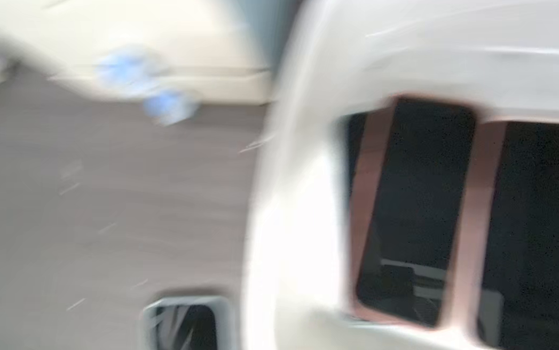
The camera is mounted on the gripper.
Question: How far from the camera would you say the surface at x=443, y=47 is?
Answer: 265 mm.

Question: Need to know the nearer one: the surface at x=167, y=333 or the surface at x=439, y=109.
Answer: The surface at x=439, y=109.

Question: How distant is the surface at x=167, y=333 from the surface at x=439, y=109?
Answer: 278 mm.

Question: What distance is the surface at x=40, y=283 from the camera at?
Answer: 351 mm.

